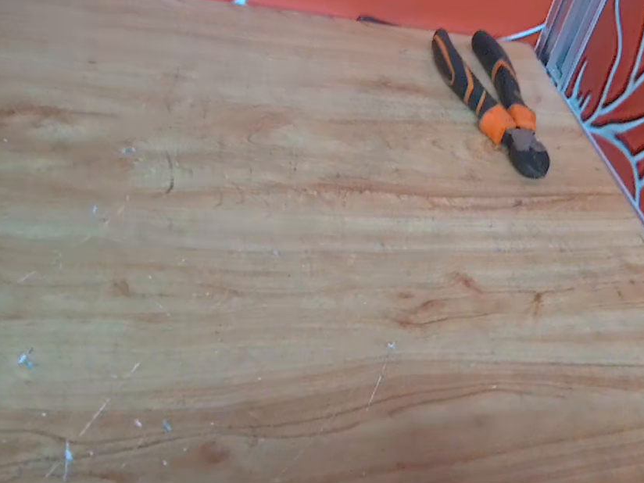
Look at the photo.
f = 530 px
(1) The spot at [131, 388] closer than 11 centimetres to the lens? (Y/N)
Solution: N
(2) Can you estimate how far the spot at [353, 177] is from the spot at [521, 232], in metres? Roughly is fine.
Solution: Approx. 0.11 metres
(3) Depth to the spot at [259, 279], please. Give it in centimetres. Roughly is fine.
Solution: Approx. 26 centimetres
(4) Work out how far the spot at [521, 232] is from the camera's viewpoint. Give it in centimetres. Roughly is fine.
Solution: Approx. 30 centimetres
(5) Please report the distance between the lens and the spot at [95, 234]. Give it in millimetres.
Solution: Approx. 270 millimetres
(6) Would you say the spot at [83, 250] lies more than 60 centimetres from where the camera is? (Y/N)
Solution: N
